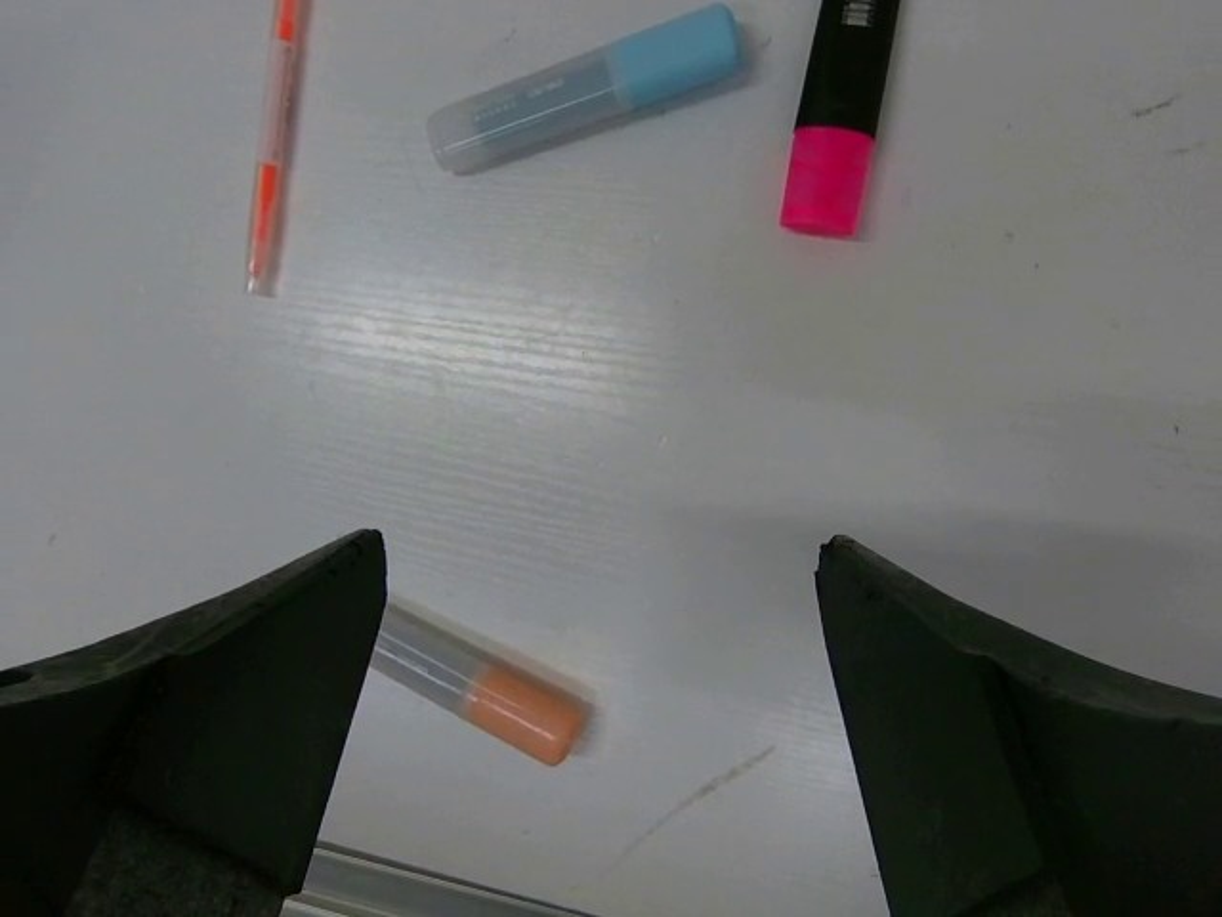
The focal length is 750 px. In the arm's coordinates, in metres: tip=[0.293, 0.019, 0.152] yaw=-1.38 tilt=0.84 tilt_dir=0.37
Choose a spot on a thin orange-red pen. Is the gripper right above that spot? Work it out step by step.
Thin orange-red pen: pixel (270, 256)
Going straight down, the gripper lands at: (685, 488)
Error right in the image: about -0.173 m
Error up in the image: about 0.091 m
Image right, in the arm's axes = (cos(yaw), sin(yaw)) = (cos(-1.38), sin(-1.38)) = (0.190, -0.982)
Image up, in the arm's axes = (-sin(yaw), cos(yaw)) = (0.982, 0.190)
Move = error right * image right + error up * image up = -0.173 * (0.190, -0.982) + 0.091 * (0.982, 0.190) = (0.056, 0.187) m
Goal = tip + move = (0.293, 0.019) + (0.056, 0.187) = (0.349, 0.206) m
Distance to move = sqrt(0.056^2 + 0.187^2) = 0.195 m
Lined up (within 0.02 m)? 0.195 >= 0.02, so no
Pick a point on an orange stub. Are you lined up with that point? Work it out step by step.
Orange stub: pixel (516, 707)
Going straight down, the gripper lands at: (685, 488)
Error right in the image: about -0.062 m
Error up in the image: about -0.085 m
Image right, in the arm's axes = (cos(yaw), sin(yaw)) = (cos(-1.38), sin(-1.38)) = (0.190, -0.982)
Image up, in the arm's axes = (-sin(yaw), cos(yaw)) = (0.982, 0.190)
Move = error right * image right + error up * image up = -0.062 * (0.190, -0.982) + (-0.085) * (0.982, 0.190) = (-0.095, 0.045) m
Goal = tip + move = (0.293, 0.019) + (-0.095, 0.045) = (0.198, 0.064) m
Distance to move = sqrt((-0.095)^2 + 0.045^2) = 0.105 m
Lined up (within 0.02 m)? 0.105 >= 0.02, so no
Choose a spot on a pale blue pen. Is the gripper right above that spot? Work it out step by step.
Pale blue pen: pixel (690, 52)
Going straight down, the gripper lands at: (685, 488)
Error right in the image: about 0.003 m
Error up in the image: about 0.151 m
Image right, in the arm's axes = (cos(yaw), sin(yaw)) = (cos(-1.38), sin(-1.38)) = (0.190, -0.982)
Image up, in the arm's axes = (-sin(yaw), cos(yaw)) = (0.982, 0.190)
Move = error right * image right + error up * image up = 0.003 * (0.190, -0.982) + 0.151 * (0.982, 0.190) = (0.149, 0.026) m
Goal = tip + move = (0.293, 0.019) + (0.149, 0.026) = (0.442, 0.045) m
Distance to move = sqrt(0.149^2 + 0.026^2) = 0.151 m
Lined up (within 0.02 m)? 0.151 >= 0.02, so no
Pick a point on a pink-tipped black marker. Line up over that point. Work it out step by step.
Pink-tipped black marker: pixel (854, 33)
Going straight down, the gripper lands at: (685, 488)
Error right in the image: about 0.057 m
Error up in the image: about 0.154 m
Image right, in the arm's axes = (cos(yaw), sin(yaw)) = (cos(-1.38), sin(-1.38)) = (0.190, -0.982)
Image up, in the arm's axes = (-sin(yaw), cos(yaw)) = (0.982, 0.190)
Move = error right * image right + error up * image up = 0.057 * (0.190, -0.982) + 0.154 * (0.982, 0.190) = (0.162, -0.027) m
Goal = tip + move = (0.293, 0.019) + (0.162, -0.027) = (0.455, -0.008) m
Distance to move = sqrt(0.162^2 + (-0.027)^2) = 0.164 m
Lined up already (within 0.02 m)? 0.164 >= 0.02, so no
